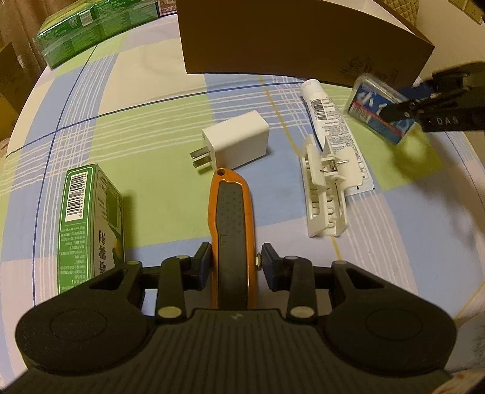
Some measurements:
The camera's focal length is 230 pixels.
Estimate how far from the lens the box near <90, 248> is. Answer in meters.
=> 0.106 m.
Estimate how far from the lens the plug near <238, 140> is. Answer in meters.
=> 0.163 m.
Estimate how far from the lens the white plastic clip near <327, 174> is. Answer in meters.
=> 0.146 m.
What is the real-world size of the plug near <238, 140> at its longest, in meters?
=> 0.064 m.
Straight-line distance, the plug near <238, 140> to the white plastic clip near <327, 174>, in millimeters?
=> 68 mm.
